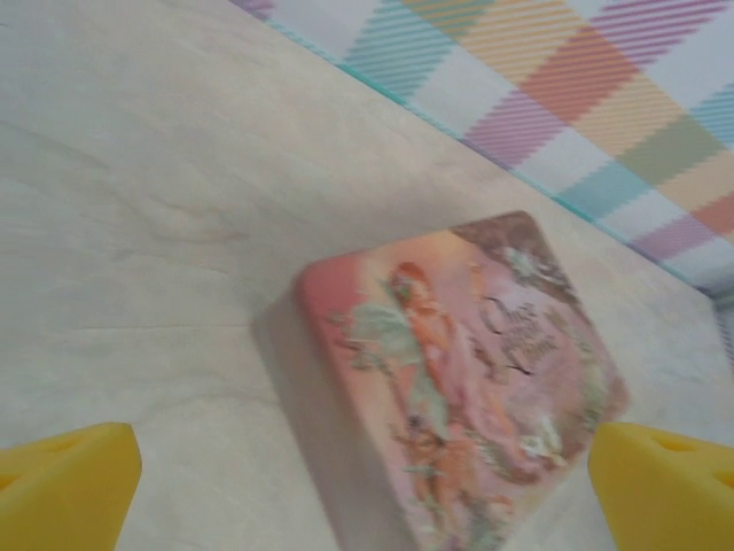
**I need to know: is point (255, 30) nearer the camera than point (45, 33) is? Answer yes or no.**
No

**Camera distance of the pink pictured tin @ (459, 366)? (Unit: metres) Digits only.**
0.273

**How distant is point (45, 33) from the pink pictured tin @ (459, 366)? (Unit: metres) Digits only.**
0.359

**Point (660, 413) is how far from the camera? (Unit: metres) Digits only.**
0.537

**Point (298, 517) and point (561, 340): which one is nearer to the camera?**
point (298, 517)

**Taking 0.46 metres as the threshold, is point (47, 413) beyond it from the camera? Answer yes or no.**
No

